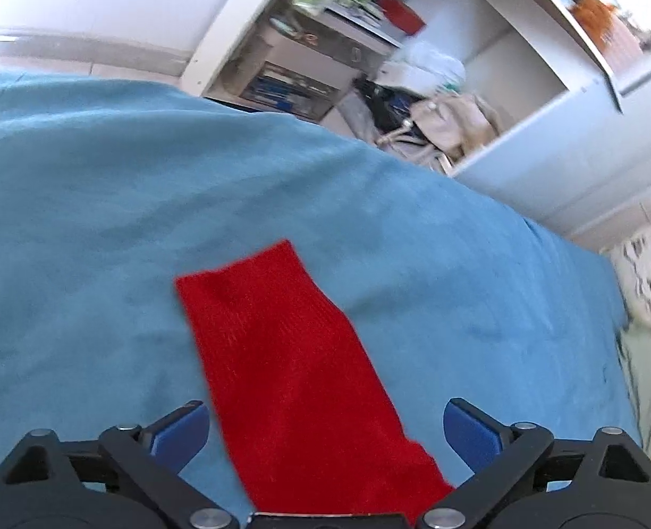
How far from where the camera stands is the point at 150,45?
799 mm

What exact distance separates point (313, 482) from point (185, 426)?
4.09 inches

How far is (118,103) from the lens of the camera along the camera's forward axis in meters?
0.214

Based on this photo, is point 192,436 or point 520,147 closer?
point 192,436

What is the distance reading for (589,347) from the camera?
618 mm

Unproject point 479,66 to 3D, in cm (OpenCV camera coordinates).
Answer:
(37.1, -50.1, 83.8)

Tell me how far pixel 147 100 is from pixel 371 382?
0.234 meters

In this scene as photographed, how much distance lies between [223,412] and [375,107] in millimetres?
806

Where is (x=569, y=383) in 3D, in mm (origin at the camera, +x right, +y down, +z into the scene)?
(359, 163, 479)

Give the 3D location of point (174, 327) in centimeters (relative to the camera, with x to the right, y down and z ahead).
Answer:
(-7.4, 2.9, 18.2)

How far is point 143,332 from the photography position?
0.560ft

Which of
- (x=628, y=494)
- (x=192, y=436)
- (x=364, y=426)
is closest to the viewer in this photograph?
(x=628, y=494)

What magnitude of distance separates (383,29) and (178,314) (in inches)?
32.30

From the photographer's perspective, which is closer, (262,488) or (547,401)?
(262,488)

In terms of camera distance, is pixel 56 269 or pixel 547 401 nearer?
pixel 56 269

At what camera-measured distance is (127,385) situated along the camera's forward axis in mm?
154

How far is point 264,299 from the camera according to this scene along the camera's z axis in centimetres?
21.9

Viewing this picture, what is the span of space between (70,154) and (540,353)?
518mm

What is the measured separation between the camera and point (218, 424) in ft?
0.563

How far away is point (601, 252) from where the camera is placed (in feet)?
4.143

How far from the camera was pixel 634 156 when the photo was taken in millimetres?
938

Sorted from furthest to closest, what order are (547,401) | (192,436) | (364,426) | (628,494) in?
(547,401) > (364,426) > (192,436) > (628,494)

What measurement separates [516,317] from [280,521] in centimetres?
43.7
